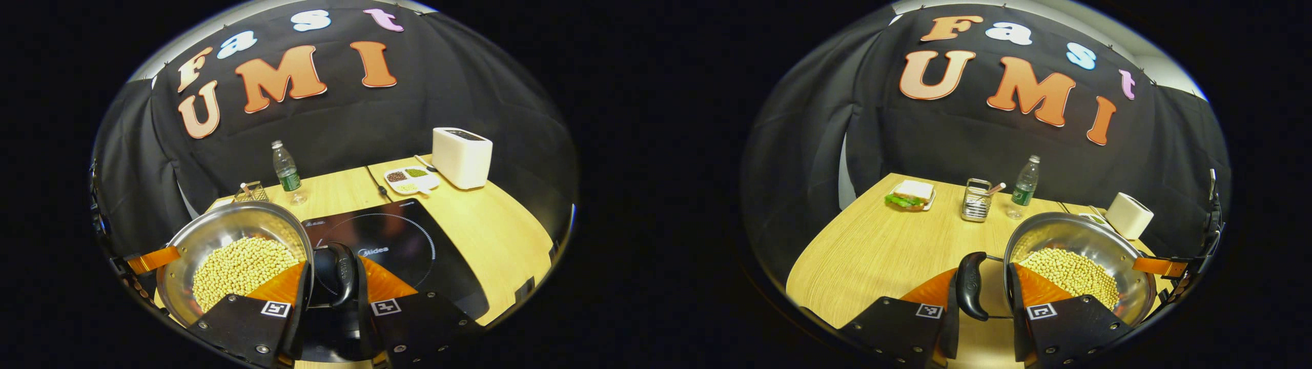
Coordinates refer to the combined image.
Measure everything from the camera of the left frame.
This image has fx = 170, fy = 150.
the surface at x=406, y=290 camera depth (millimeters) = 75
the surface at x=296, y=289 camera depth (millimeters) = 87
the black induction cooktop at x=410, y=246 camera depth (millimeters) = 213
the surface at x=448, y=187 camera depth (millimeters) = 374
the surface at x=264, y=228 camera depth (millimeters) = 239
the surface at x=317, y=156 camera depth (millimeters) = 674
